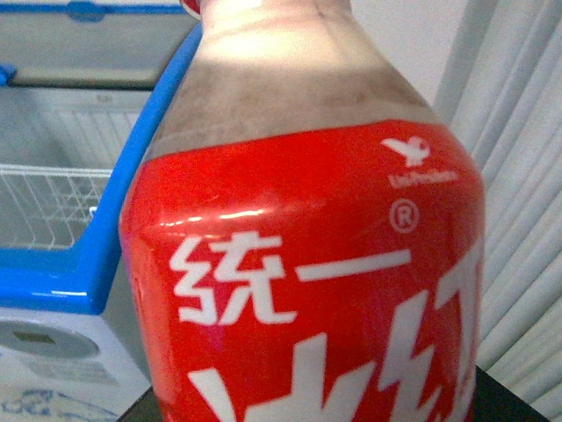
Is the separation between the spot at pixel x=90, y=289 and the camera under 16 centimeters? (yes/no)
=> no
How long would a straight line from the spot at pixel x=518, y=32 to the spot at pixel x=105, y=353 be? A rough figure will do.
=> 58 centimeters
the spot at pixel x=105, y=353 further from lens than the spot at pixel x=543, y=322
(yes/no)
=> no
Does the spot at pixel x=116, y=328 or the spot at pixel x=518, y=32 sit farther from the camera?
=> the spot at pixel x=518, y=32
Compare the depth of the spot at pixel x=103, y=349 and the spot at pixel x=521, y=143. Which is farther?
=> the spot at pixel x=521, y=143
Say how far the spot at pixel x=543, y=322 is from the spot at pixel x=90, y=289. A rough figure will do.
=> 51 centimeters
